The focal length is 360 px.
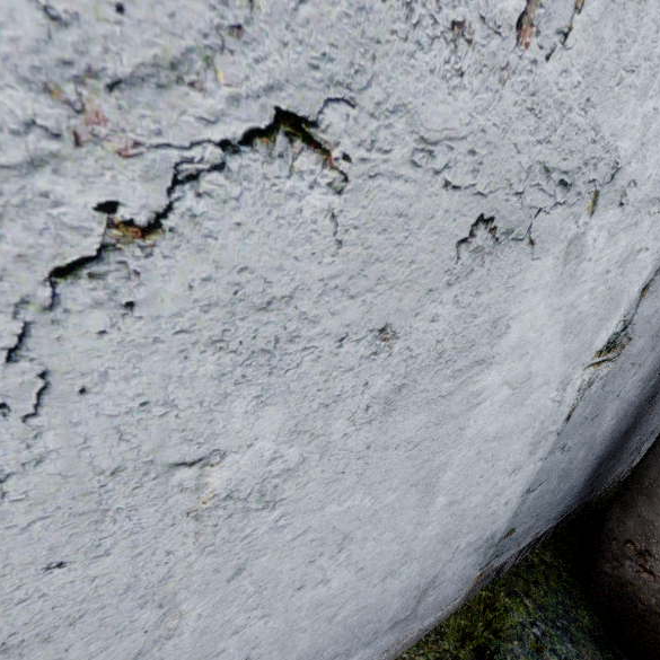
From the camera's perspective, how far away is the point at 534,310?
86.8 inches

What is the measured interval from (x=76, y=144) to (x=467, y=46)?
1166mm

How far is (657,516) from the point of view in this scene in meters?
4.60

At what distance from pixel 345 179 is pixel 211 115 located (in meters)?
0.43

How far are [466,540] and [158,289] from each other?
395 cm

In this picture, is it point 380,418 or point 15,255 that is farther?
point 380,418

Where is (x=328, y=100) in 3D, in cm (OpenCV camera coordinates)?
(0, -63, 100)

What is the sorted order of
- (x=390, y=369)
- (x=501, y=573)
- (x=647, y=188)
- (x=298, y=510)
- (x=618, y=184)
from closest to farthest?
(x=390, y=369) < (x=298, y=510) < (x=618, y=184) < (x=647, y=188) < (x=501, y=573)

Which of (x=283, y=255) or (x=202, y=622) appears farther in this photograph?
(x=202, y=622)

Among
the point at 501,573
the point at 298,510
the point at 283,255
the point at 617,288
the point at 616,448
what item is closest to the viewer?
the point at 283,255

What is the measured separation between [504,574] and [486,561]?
1430 millimetres

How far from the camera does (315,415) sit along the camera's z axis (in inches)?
61.2

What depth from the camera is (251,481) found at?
1517mm

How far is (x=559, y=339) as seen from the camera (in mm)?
2602

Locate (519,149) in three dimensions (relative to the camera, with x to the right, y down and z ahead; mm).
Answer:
(773, -738, 1502)

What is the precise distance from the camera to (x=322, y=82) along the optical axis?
970mm

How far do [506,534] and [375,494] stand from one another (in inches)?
130

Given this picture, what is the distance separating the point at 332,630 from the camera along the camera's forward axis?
2.79 meters

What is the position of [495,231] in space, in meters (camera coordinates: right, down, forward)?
(0.75, -0.44, 1.66)

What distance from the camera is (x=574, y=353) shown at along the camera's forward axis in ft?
9.52

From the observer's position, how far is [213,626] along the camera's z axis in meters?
1.86

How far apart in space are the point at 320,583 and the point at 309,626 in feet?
1.67
